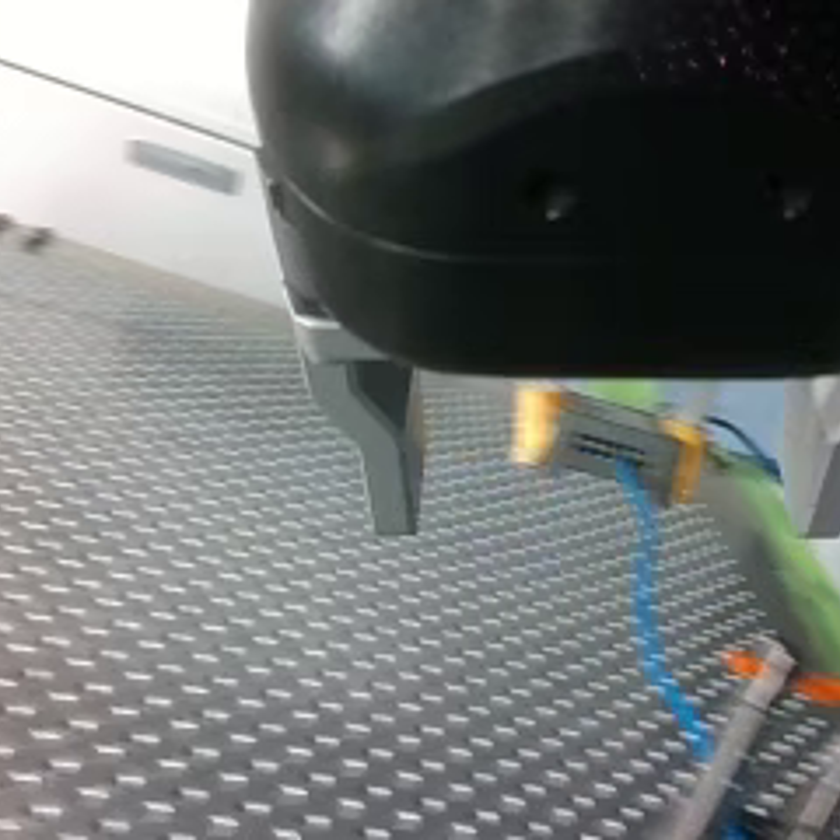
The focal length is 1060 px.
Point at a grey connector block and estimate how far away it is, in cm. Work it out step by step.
Pixel: (607, 432)
Edges: (557, 424), (676, 466)
Size in pixels = sqrt((676 - 557)^2 + (466 - 424)^2) = 126 px
Physical size: about 4.4 cm
Depth = focal length * physical size / size in pixels = 1060 * 4.4 / 126 = 37.0 cm
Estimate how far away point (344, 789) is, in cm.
36.7
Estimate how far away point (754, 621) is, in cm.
60.8
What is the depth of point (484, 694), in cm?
44.7
